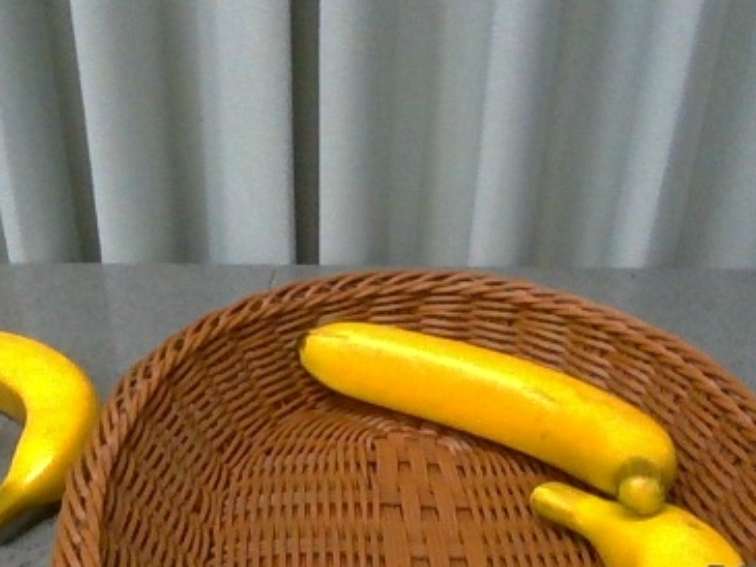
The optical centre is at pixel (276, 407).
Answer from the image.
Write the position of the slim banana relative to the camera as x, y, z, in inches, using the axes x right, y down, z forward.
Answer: (3.7, -0.2, 14.6)
